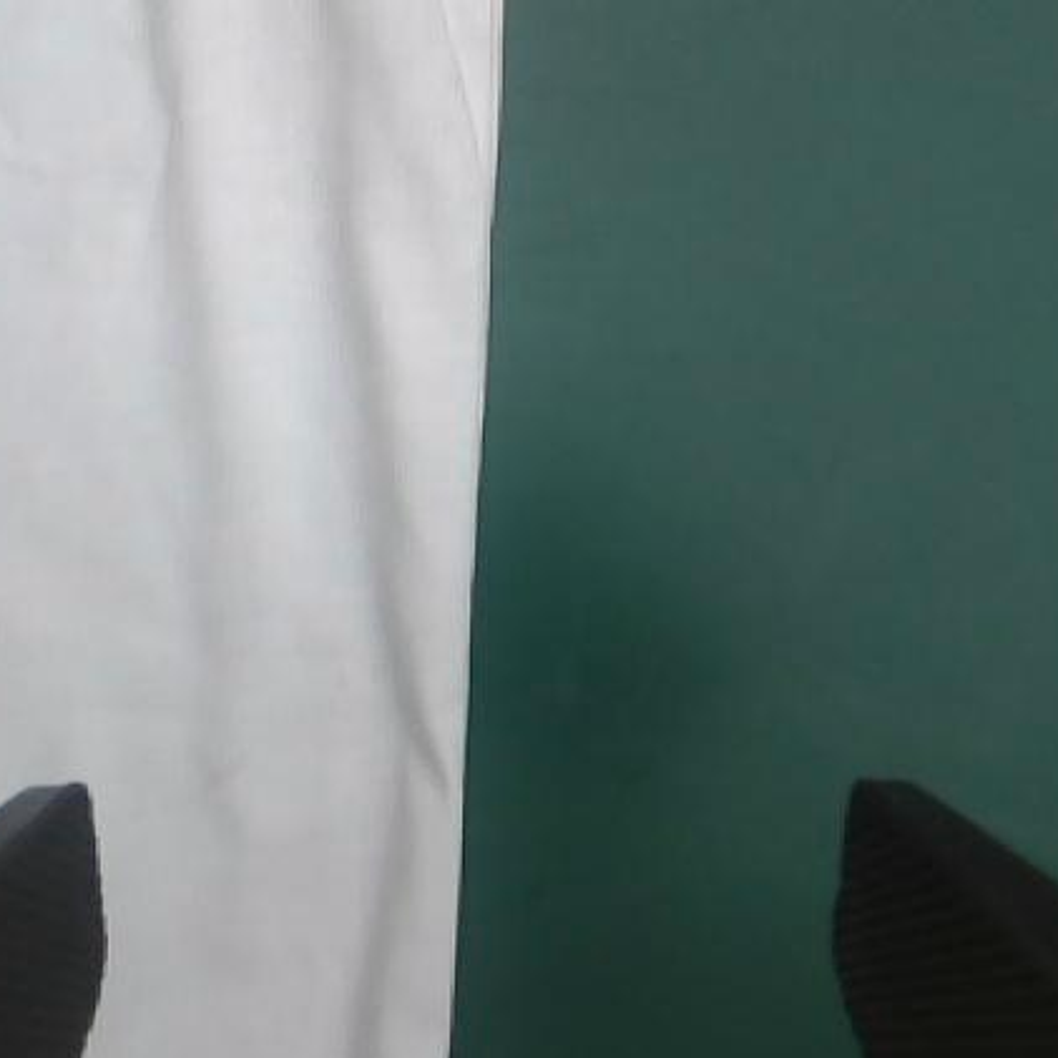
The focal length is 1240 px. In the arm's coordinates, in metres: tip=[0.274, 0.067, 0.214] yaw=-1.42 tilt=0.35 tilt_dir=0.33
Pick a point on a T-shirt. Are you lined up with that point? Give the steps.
T-shirt: pixel (23, 378)
Going straight down, the gripper lands at: (494, 692)
Offset right in the image ≈ -0.096 m
Offset up in the image ≈ 0.062 m
Image right, in the arm's axes = (cos(yaw), sin(yaw)) = (cos(-1.42), sin(-1.42)) = (0.150, -0.989)
Image up, in the arm's axes = (-sin(yaw), cos(yaw)) = (0.989, 0.150)
Move = offset right * image right + offset up * image up = -0.096 * (0.150, -0.989) + 0.062 * (0.989, 0.150) = (0.047, 0.104) m
Goal = tip + move = (0.274, 0.067) + (0.047, 0.104) = (0.321, 0.171) m
Distance to move = sqrt(0.047^2 + 0.104^2) = 0.114 m
Lined up (within 0.02 m)? 0.114 >= 0.02, so no
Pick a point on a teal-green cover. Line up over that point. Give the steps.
Teal-green cover: pixel (855, 378)
Going straight down, the gripper lands at: (494, 692)
Offset right in the image ≈ 0.071 m
Offset up in the image ≈ 0.065 m
Image right, in the arm's axes = (cos(yaw), sin(yaw)) = (cos(-1.42), sin(-1.42)) = (0.150, -0.989)
Image up, in the arm's axes = (-sin(yaw), cos(yaw)) = (0.989, 0.150)
Move = offset right * image right + offset up * image up = 0.071 * (0.150, -0.989) + 0.065 * (0.989, 0.150) = (0.075, -0.060) m
Goal = tip + move = (0.274, 0.067) + (0.075, -0.060) = (0.349, 0.007) m
Distance to move = sqrt(0.075^2 + (-0.060)^2) = 0.096 m
Already lined up (within 0.02 m)? 0.096 >= 0.02, so no
